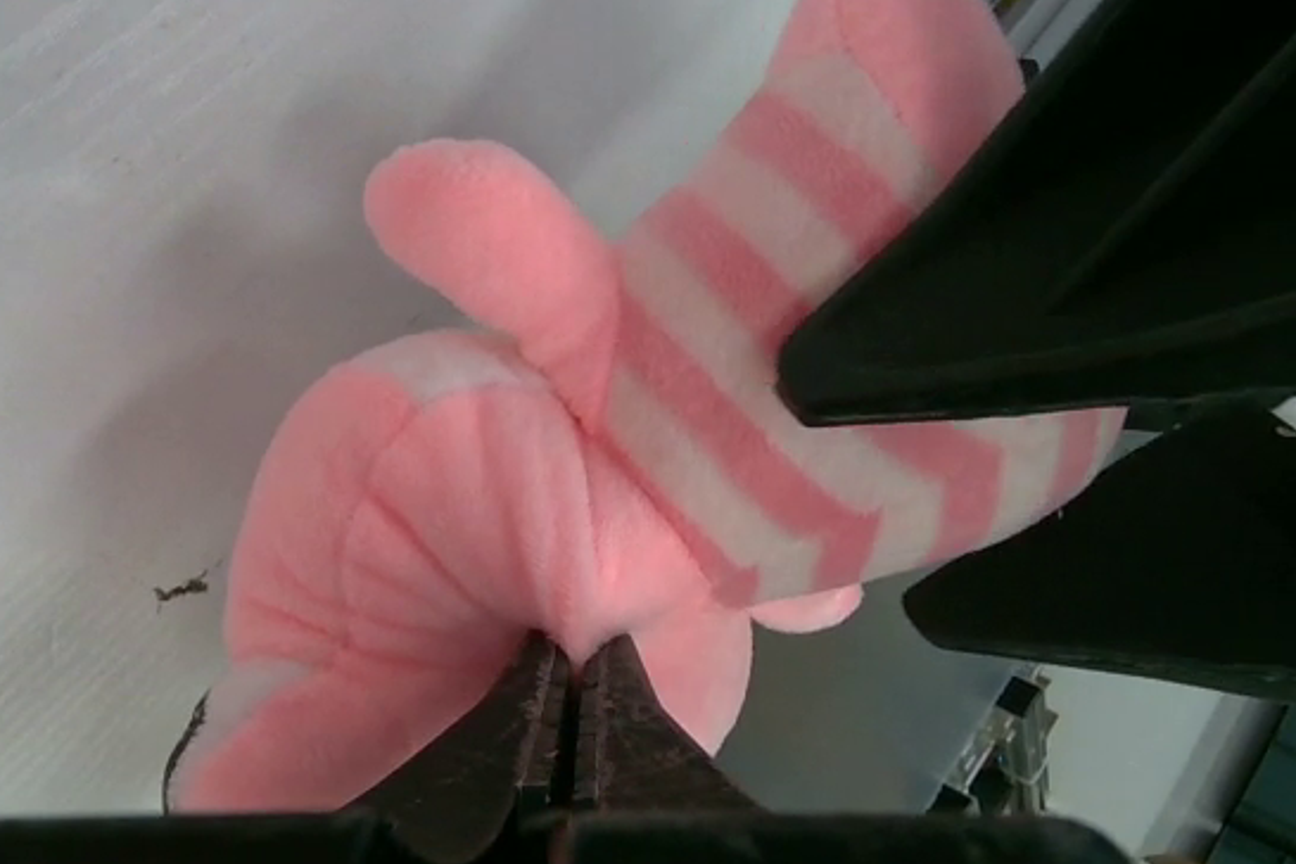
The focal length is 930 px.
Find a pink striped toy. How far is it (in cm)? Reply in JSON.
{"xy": [582, 471], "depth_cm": 13.8}
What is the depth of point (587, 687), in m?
0.11
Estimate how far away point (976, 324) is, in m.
0.11
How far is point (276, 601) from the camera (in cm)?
14.4
